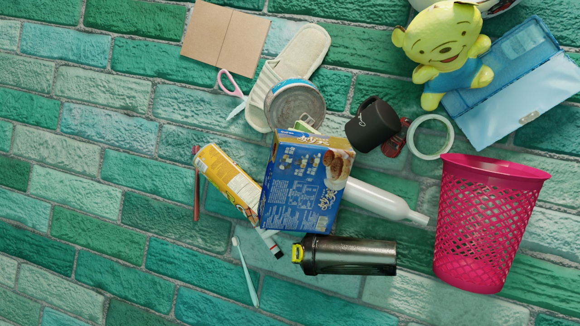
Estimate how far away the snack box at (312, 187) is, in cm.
85.2
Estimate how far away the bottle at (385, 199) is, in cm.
88.0
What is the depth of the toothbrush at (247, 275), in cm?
100.5
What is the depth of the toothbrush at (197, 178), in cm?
104.2
